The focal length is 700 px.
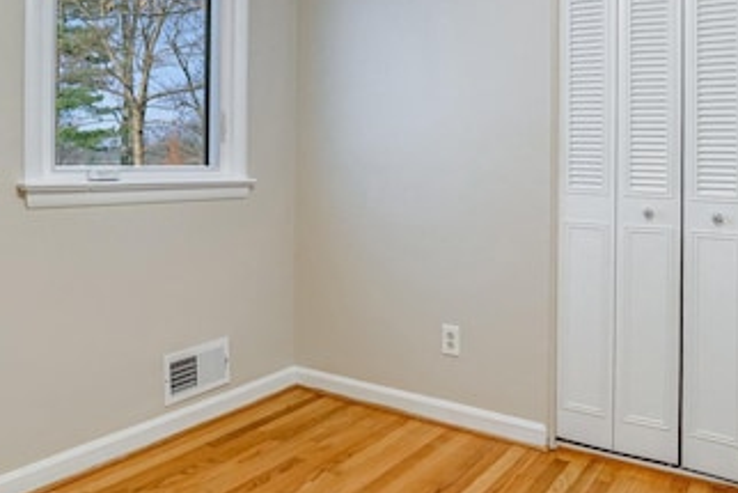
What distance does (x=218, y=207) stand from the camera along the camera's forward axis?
9.90ft

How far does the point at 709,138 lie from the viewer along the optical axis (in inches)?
96.5

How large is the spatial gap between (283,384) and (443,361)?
83 cm

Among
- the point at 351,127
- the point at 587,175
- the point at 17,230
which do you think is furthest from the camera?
the point at 351,127

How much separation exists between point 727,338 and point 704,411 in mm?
280

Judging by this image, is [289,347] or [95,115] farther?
[289,347]

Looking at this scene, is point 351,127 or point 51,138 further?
point 351,127

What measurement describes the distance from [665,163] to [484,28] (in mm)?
895

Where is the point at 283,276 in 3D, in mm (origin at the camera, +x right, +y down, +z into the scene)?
(-415, 131, 3426)

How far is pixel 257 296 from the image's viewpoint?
129 inches

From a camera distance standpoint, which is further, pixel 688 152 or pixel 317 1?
pixel 317 1

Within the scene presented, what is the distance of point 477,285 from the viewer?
2971 millimetres

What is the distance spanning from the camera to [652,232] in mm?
2601

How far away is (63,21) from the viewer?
236 cm

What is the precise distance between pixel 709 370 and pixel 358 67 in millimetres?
1889

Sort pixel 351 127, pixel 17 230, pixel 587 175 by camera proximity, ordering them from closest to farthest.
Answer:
1. pixel 17 230
2. pixel 587 175
3. pixel 351 127

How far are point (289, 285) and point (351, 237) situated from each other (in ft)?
1.37

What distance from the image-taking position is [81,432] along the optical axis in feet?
8.43

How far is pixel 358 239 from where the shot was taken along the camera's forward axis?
329 centimetres

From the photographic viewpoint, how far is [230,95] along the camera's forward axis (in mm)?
3042

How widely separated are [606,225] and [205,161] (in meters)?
1.69

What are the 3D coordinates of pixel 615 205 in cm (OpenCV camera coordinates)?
(94, -17, 266)

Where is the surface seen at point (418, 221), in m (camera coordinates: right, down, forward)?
(0.22, -0.12, 3.09)
